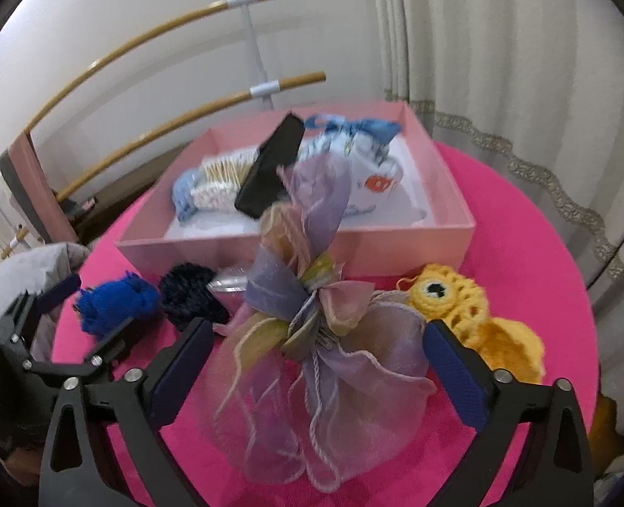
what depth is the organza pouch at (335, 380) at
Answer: approx. 9.7 cm
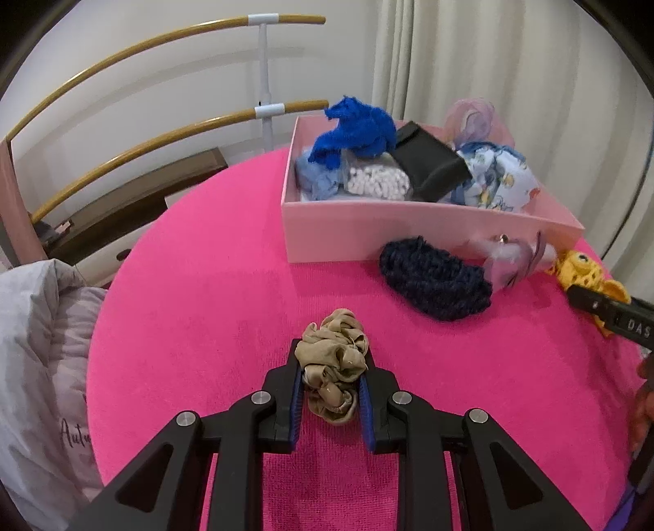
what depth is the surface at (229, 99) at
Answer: approx. 98.5 cm
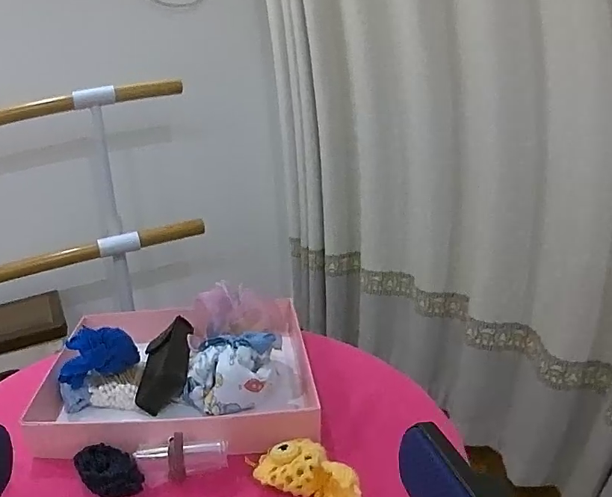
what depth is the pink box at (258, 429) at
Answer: approx. 37.5 cm
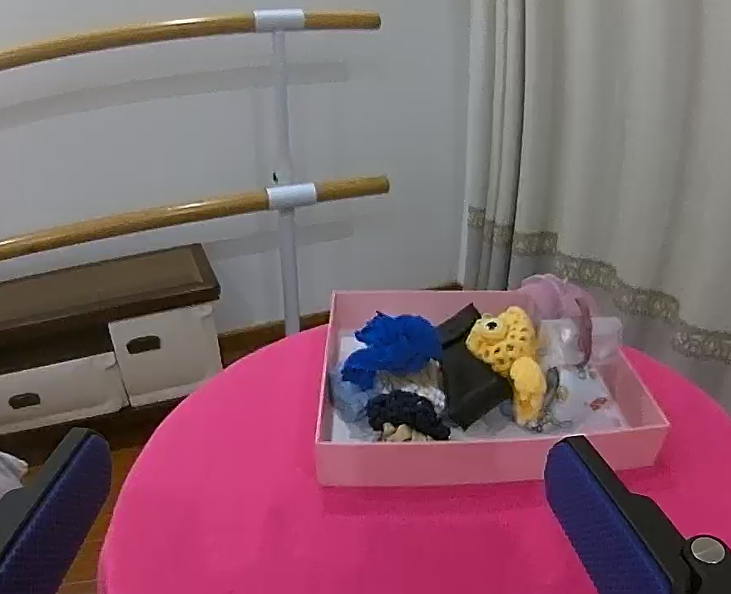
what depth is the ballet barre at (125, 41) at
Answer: approx. 105.2 cm
